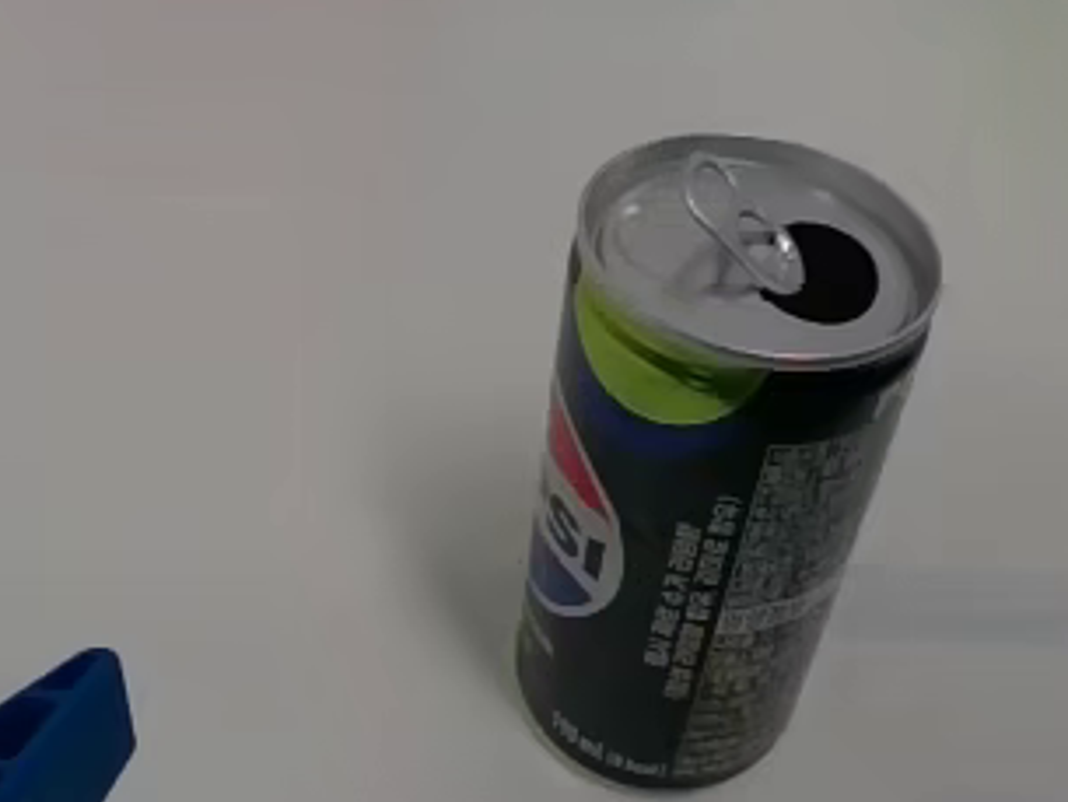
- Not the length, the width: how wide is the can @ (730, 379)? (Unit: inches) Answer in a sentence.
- The width across the can @ (730, 379) works out to 2 inches.
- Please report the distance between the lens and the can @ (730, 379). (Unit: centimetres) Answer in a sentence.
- The camera sees the can @ (730, 379) at a depth of 18 centimetres.
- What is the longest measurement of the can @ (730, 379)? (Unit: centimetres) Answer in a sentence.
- At full length, the can @ (730, 379) measures close to 11 centimetres.
